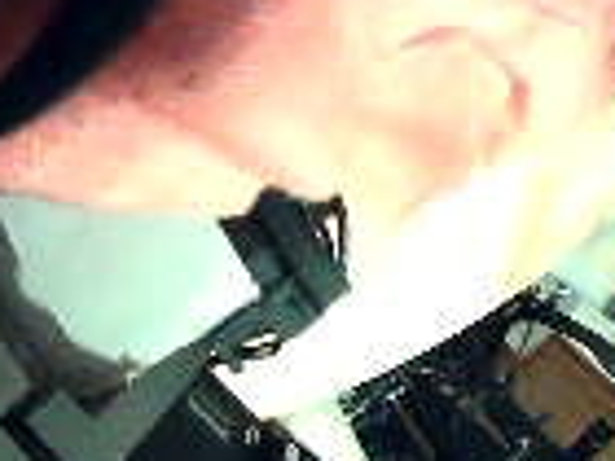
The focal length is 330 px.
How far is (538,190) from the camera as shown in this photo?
24.9 centimetres

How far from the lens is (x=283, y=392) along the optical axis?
0.944 ft

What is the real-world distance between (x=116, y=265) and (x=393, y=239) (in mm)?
159

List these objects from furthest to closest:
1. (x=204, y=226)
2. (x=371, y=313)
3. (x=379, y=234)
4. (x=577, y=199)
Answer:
1. (x=577, y=199)
2. (x=371, y=313)
3. (x=379, y=234)
4. (x=204, y=226)

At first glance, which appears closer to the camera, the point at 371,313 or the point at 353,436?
the point at 371,313

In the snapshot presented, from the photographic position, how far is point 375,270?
22.4cm

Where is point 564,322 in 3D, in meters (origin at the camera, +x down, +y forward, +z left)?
(0.144, 0.371, -0.330)

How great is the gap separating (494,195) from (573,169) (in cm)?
12.1

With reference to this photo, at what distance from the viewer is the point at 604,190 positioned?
1.050 ft

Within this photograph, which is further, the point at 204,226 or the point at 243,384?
the point at 243,384

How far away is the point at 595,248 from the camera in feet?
1.258

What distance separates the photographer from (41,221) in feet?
0.428

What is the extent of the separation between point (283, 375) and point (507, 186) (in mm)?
228

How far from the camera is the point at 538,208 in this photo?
266 millimetres

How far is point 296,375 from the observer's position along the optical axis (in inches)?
10.84

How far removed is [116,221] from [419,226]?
0.572 feet

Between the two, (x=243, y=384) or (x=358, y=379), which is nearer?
(x=243, y=384)

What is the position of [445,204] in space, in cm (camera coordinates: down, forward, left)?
(-1.5, 21.0, -9.1)

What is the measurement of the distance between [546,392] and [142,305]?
1.770m

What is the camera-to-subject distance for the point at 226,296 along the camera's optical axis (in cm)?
19.2

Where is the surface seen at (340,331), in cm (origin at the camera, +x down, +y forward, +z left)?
(7.7, 25.5, -2.4)

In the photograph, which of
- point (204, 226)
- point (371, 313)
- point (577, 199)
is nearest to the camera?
point (204, 226)
